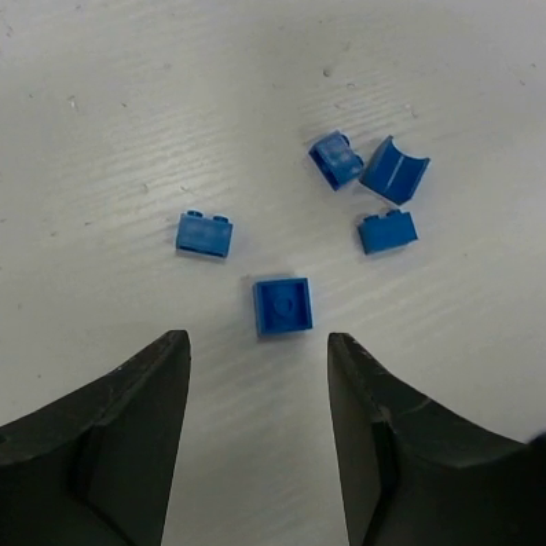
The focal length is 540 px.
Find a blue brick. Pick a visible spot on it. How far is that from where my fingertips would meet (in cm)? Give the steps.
Where the fingertips would meet: at (265, 344), depth ≈ 14.9 cm
Blue brick: at (281, 301), depth ≈ 16.6 cm
Forward = object depth - fingertip depth = 16.6 - 14.9 = 1.7 cm
Right of the fingertips ≈ 0.4 cm
Down from the fingertips ≈ -1.1 cm
Distance = √(forward² + right² + down²) = √(1.7² + 0.4² + (-1.1)²) = 2.1 cm
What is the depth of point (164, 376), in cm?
11.8
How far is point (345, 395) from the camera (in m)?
0.116
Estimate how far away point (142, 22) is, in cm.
17.1
